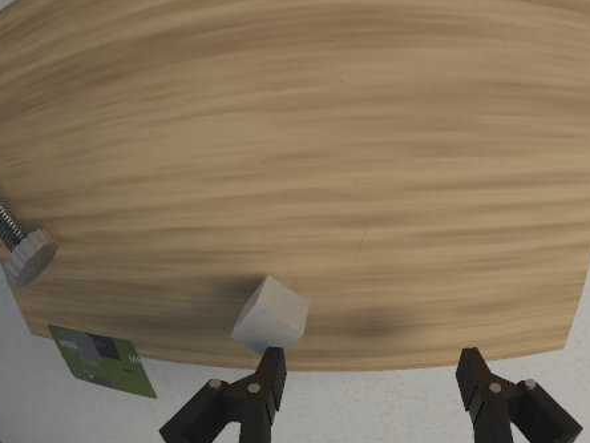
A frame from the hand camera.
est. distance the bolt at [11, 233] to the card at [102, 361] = 110 mm
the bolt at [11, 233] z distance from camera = 158 mm
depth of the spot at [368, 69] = 124 mm
